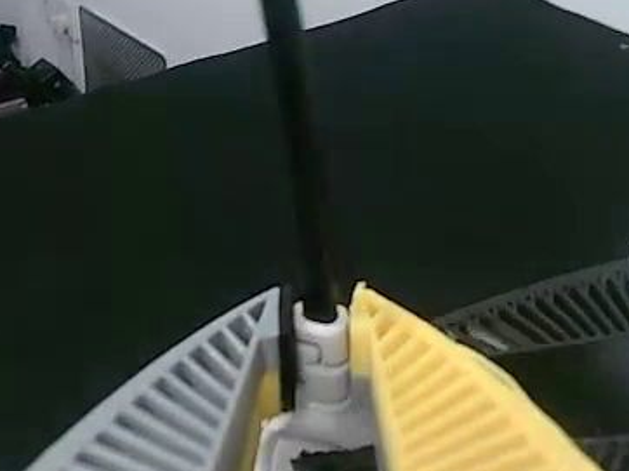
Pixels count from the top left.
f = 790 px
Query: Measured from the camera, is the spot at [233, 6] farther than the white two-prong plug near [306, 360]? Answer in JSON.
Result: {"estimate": true}
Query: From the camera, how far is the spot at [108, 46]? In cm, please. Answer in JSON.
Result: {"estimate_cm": 131.6}
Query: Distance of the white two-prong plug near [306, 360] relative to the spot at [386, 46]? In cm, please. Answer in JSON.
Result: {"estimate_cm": 51.3}
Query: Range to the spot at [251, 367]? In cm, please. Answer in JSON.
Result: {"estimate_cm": 10.9}
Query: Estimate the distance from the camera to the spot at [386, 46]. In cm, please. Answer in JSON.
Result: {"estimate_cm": 60.6}
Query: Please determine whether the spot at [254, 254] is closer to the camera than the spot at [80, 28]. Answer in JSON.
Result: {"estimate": true}
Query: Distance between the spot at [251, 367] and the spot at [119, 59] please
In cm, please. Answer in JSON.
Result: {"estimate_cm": 128.2}
